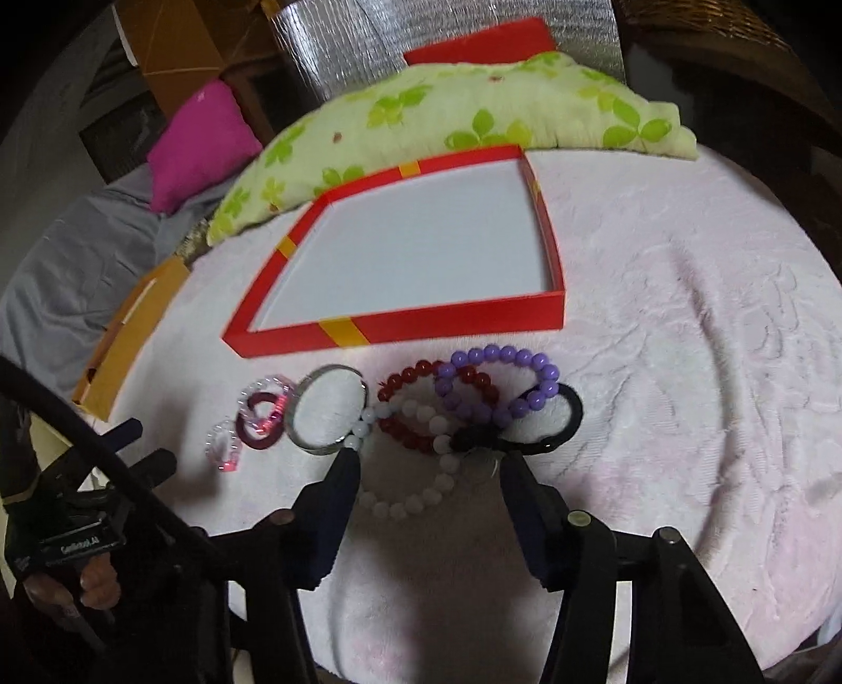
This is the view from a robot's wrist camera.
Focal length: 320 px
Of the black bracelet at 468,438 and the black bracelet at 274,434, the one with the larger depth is the black bracelet at 274,434.
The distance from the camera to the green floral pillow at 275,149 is 45.2 cm.
